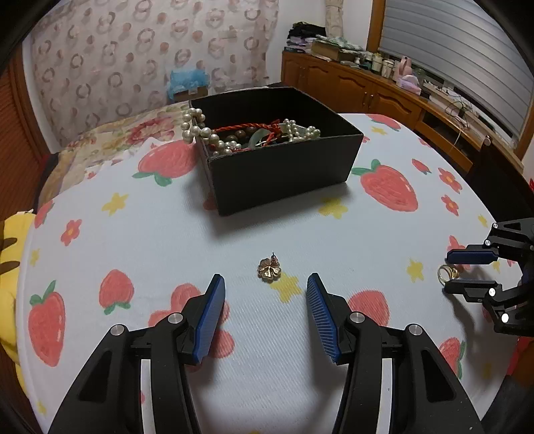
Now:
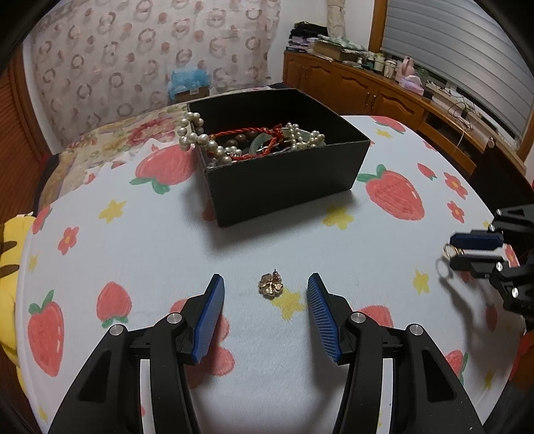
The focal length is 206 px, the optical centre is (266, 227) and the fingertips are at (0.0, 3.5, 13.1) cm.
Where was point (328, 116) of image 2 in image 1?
[323, 112]
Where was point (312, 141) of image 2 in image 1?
[308, 136]
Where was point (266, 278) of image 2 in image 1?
[265, 262]
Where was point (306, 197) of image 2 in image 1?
[303, 189]
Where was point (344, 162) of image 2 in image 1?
[338, 155]
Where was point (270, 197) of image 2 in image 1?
[269, 188]
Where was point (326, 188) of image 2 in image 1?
[322, 181]
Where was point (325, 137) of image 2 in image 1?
[321, 132]
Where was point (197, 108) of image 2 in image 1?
[198, 105]
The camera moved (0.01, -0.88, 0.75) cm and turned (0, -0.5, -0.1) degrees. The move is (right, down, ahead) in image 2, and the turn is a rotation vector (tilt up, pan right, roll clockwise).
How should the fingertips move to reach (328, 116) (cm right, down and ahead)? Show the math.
Match in image 1: (323, 112)
Lens distortion: too large to triangulate
Depth ≈ 17.1 cm
Right of the camera ≈ 6.0 cm
Down from the camera ≈ -10.7 cm
From the fingertips = (right, down, depth) − fingertips = (6.0, -10.7, 17.1) − (0.0, 3.5, 13.1) = (6.0, -14.2, 4.0) cm
Is that point where the fingertips would close? no
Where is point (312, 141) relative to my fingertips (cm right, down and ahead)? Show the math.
Match in image 1: (308, 136)
Lens distortion: small
Without the rotation = (308, 136) rotated by (0, 0.5, 0.1) degrees = (310, 136)
Parallax in y = 136 − 141 = -5 px, too small to triangulate
Depth ≈ 16.7 cm
Right of the camera ≈ 4.0 cm
Down from the camera ≈ -7.6 cm
From the fingertips = (right, down, depth) − fingertips = (4.0, -7.6, 16.7) − (0.0, 3.5, 13.1) = (4.0, -11.1, 3.6) cm
Is that point where the fingertips would close? no
